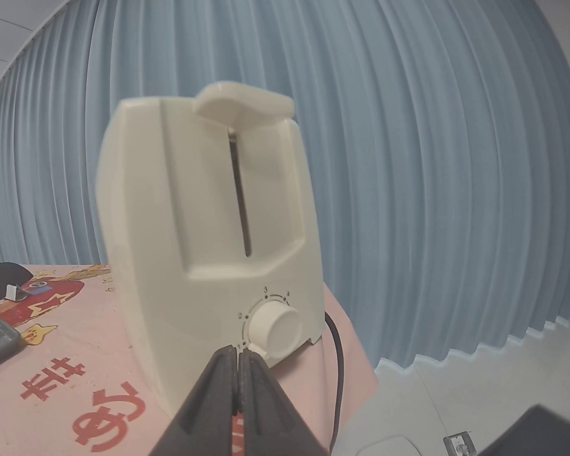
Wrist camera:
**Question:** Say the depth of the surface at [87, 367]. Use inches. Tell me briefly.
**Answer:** The z-distance from the camera to the surface at [87, 367] is 3.9 inches.

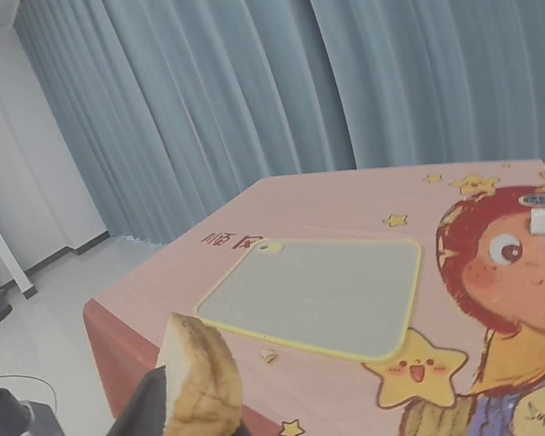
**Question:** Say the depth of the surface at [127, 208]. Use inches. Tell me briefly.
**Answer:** The z-distance from the camera to the surface at [127, 208] is 103.4 inches.

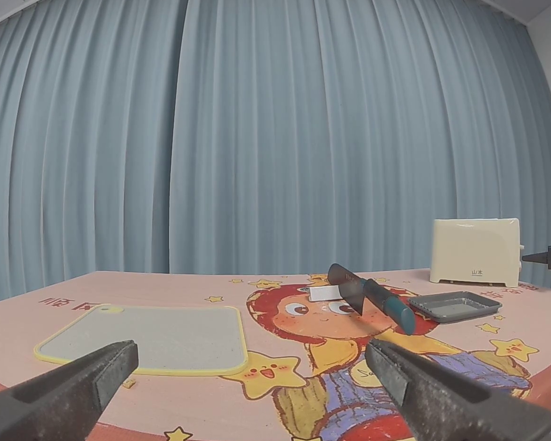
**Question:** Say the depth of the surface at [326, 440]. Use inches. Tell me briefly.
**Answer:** The z-distance from the camera to the surface at [326, 440] is 5.2 inches.

